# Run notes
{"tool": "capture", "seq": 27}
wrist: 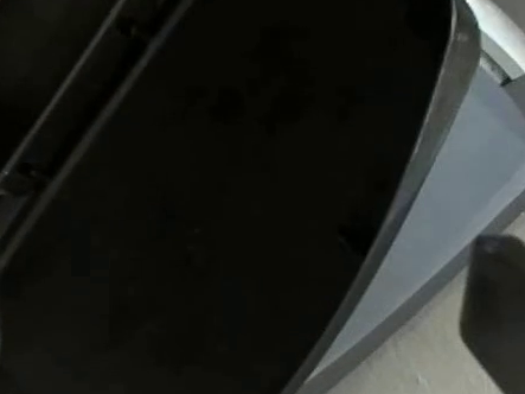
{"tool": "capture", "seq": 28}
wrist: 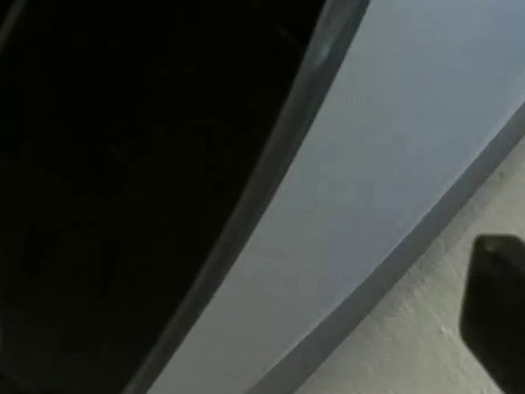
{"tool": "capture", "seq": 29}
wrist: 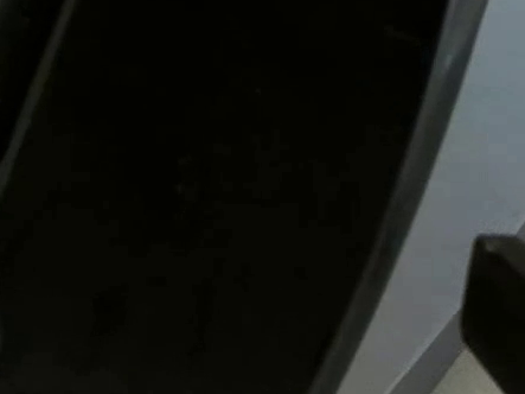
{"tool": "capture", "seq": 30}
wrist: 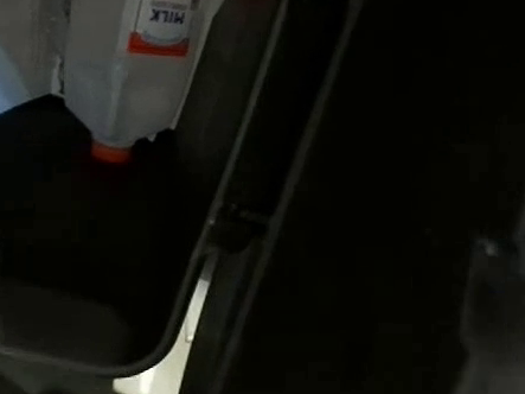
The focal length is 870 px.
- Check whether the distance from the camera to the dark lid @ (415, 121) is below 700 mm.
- yes
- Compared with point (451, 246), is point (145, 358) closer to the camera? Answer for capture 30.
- no
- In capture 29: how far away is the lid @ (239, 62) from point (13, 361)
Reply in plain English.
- roughly 196 mm
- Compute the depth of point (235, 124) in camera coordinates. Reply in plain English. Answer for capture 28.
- 252 mm or so.
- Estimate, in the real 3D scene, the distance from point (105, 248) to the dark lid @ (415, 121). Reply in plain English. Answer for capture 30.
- Around 336 mm, point to point.
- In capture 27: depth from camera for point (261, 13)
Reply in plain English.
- 517 mm, roughly.
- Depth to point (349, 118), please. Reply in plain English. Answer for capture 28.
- About 523 mm.
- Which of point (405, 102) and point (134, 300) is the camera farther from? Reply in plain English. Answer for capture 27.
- Point (134, 300) is the farther one.
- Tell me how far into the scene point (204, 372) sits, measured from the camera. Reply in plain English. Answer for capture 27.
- Around 428 mm.
